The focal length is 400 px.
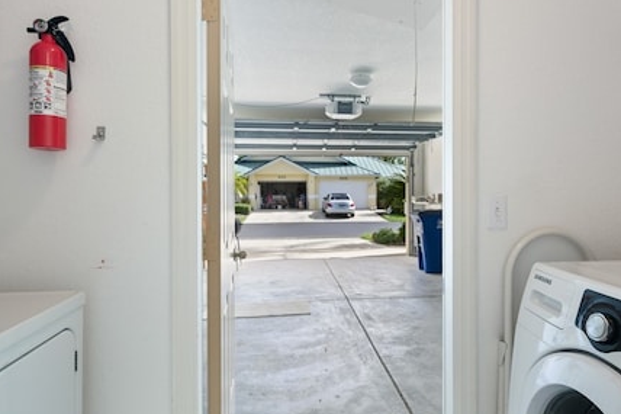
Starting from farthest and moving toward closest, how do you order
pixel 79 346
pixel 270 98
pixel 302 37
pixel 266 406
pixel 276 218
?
1. pixel 276 218
2. pixel 270 98
3. pixel 302 37
4. pixel 266 406
5. pixel 79 346

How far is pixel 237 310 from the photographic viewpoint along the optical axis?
4380mm

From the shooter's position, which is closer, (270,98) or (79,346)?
(79,346)

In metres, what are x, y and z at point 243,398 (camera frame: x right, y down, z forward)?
(-0.41, 1.19, 2.62)

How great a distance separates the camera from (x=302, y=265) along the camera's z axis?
22.4 feet

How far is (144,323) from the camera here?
1.29m

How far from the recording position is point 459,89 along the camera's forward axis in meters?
1.31

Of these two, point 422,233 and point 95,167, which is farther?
point 422,233

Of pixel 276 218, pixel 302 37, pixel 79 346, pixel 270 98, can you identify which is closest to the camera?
pixel 79 346

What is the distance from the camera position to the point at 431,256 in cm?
600

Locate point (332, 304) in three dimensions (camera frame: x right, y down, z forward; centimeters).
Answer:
(27, 108, 457)

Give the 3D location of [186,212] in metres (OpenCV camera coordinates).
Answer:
(-0.38, 0.01, 1.26)

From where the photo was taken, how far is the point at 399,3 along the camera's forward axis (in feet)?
8.55

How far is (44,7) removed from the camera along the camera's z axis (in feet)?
3.98

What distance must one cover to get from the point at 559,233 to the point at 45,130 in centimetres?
164

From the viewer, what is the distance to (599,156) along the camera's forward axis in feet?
4.58

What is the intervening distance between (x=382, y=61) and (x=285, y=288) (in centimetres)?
304

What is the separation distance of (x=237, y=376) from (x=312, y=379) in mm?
532

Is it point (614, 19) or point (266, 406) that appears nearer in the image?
point (614, 19)

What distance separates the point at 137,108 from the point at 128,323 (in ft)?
2.15

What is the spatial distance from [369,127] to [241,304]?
139 inches

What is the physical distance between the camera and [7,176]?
1.24m

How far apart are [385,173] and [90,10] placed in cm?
1439
